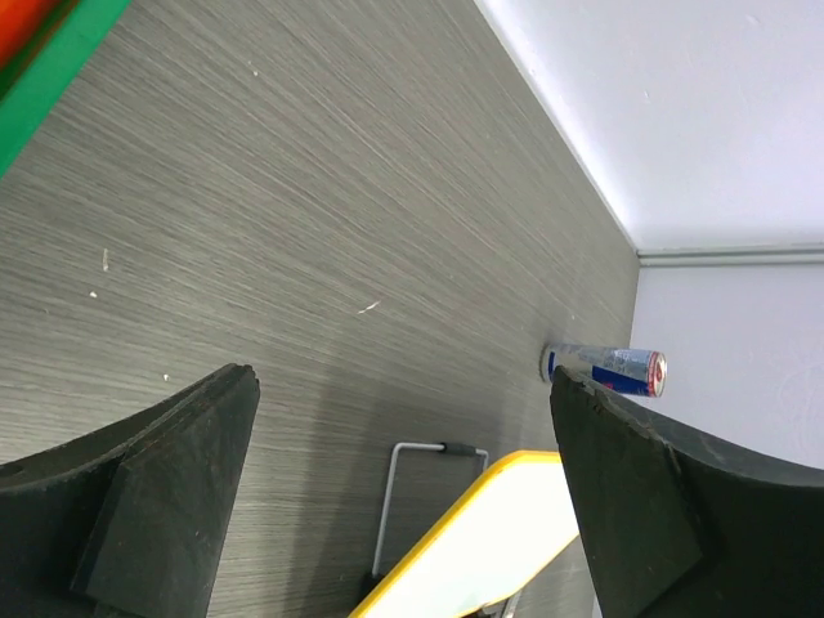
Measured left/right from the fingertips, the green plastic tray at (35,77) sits 123 millimeters left.
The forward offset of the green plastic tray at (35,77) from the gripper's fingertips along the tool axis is 88 millimeters.
